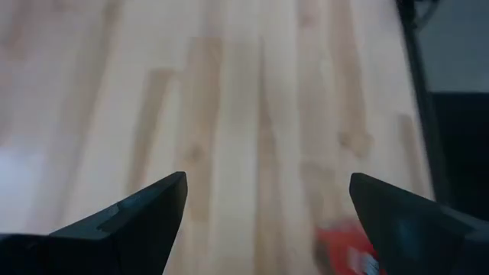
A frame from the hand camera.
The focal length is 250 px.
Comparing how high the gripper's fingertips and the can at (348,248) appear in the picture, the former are higher.
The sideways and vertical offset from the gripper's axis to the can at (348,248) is 2 in right and 3 in down.
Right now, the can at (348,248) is 4 in from the gripper tips.
